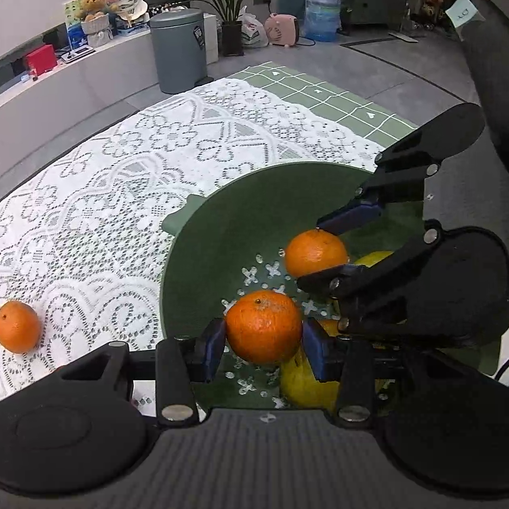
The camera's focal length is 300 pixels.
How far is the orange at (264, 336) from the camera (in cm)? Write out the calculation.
True size ~ 3.8 cm
Edge pixels: (261, 290), (266, 364)
Apparent size = sqrt((266 - 261)**2 + (364 - 290)**2) = 74 px
Depth = focal length * true size / apparent size = 300 * 3.8 / 74 = 15.4 cm
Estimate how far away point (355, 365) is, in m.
0.08
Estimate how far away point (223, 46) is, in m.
1.47
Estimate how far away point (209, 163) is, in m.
0.33
